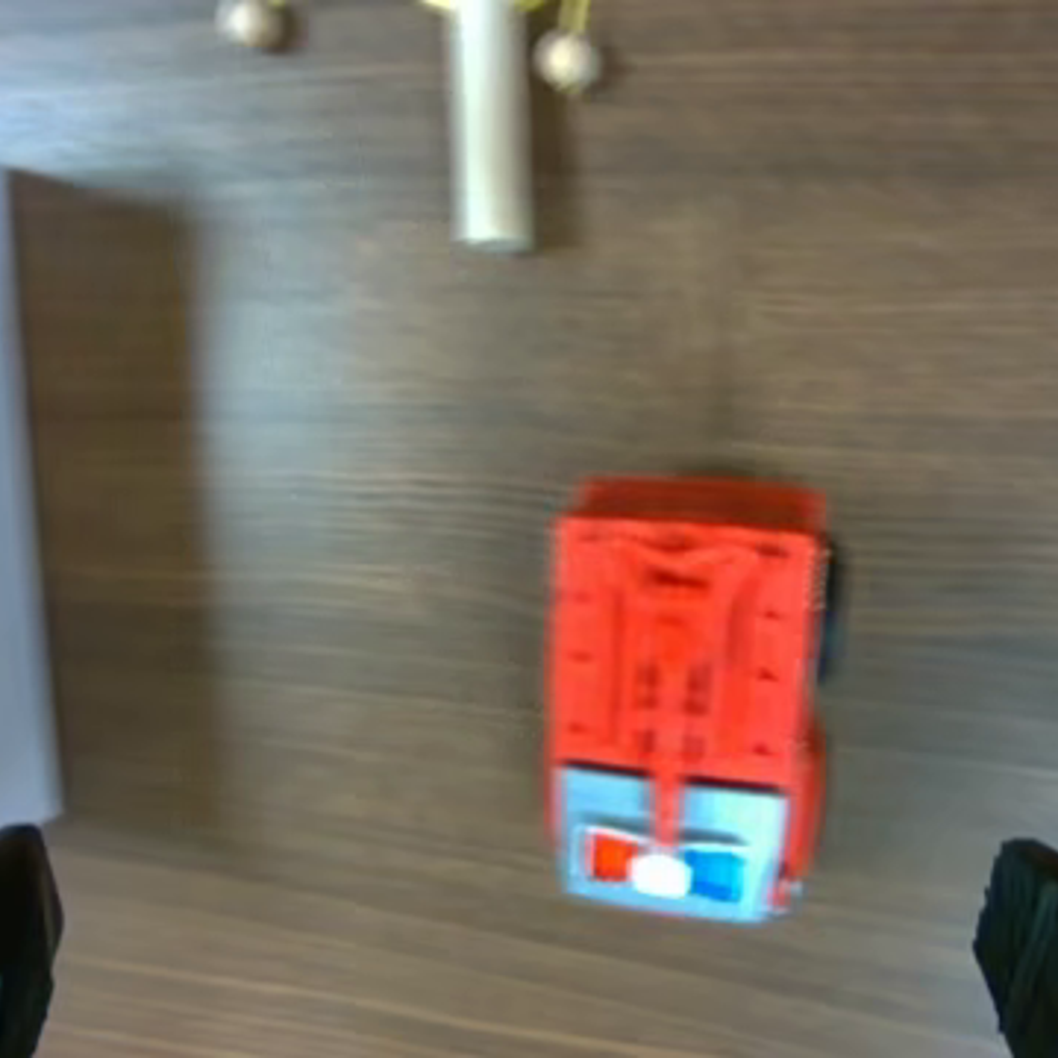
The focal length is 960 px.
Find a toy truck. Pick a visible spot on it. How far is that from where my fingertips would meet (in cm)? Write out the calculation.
Where the fingertips would meet: at (533, 876), depth ≈ 9.5 cm
Toy truck: at (697, 577), depth ≈ 16.3 cm
Forward = object depth - fingertip depth = 16.3 - 9.5 = 6.8 cm
Right of the fingertips ≈ 2.8 cm
Down from the fingertips ≈ -2.6 cm
Straight-line distance = √(forward² + right² + down²) = √(6.8² + 2.8² + (-2.6)²) = 7.8 cm
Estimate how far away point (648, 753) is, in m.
0.171
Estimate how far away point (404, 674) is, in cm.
25.6
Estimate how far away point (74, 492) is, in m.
0.270
